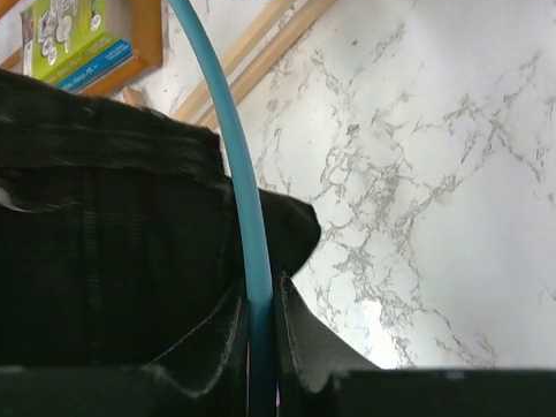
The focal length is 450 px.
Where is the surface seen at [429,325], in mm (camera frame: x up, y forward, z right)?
(-86, 328, 111)

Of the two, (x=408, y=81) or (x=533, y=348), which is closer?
(x=533, y=348)

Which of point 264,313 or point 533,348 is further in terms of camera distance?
point 533,348

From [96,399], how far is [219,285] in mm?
107

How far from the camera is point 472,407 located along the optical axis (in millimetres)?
32

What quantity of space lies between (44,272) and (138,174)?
3.8 centimetres

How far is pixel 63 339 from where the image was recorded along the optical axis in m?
0.113

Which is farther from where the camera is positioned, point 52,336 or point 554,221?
point 554,221

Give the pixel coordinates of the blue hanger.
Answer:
[236, 165]

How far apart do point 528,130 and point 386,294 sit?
155mm

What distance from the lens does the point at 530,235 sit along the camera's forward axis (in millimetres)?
304

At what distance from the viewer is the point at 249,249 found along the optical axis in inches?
4.66

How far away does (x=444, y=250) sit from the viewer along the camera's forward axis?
1.091 feet

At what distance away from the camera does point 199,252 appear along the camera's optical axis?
13.8 centimetres

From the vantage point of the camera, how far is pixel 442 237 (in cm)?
33.5

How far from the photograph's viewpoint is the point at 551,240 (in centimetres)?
29.6

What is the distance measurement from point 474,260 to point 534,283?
0.130 ft

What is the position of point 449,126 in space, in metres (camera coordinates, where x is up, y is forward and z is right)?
(0.063, 0.348, 0.131)
